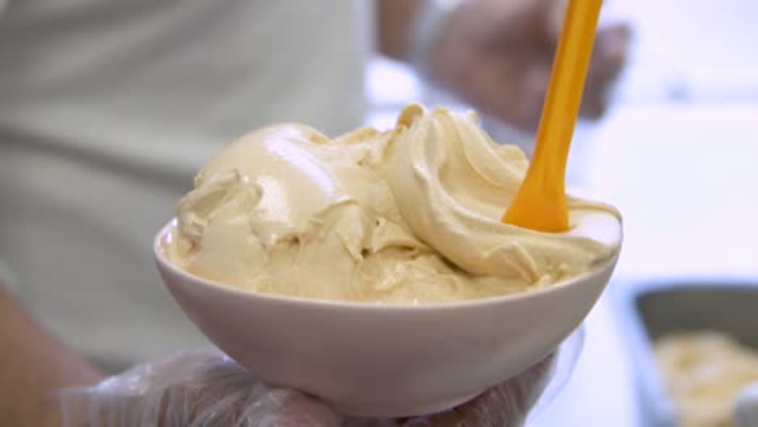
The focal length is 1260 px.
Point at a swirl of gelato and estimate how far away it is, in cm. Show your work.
Pixel: (379, 215)
Edges: (178, 209), (619, 225)
Size in pixels = √((619 − 178)² + (225 − 209)²) = 441 px
Physical size ≈ 15.0 cm
Depth = focal length × physical size ÷ size in pixels = 1260 × 15.0 ÷ 441 = 42.9 cm
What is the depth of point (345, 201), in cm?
42.4
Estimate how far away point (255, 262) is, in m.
0.416
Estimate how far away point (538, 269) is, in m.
0.415
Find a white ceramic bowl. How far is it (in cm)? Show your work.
Pixel: (384, 340)
Edges: (187, 314), (559, 343)
Size in pixels = √((559 − 187)² + (343 − 314)²) = 373 px
Physical size ≈ 11.9 cm
Depth = focal length × physical size ÷ size in pixels = 1260 × 11.9 ÷ 373 = 40.2 cm
